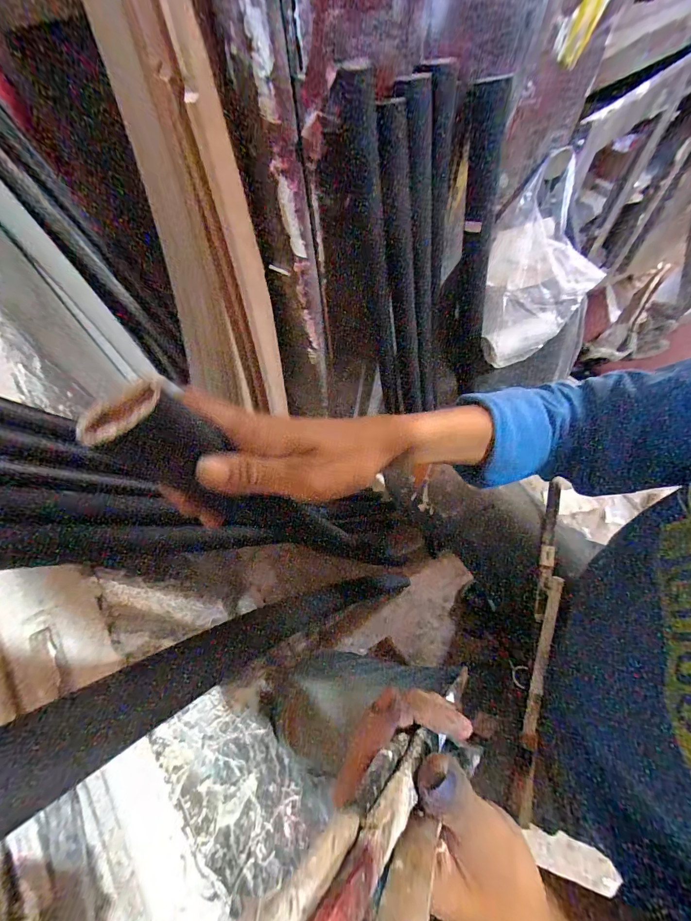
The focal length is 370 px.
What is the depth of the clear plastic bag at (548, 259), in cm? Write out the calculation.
Endpoints: (570, 147), (494, 368)
Actual size ≈ 30.9 cm
Size in the image = √((570 - 494)² + (368 - 147)²) = 234 px
Depth = focal length · actual size / size in the image = 370 · 30.9 / 234 = 48.9 cm
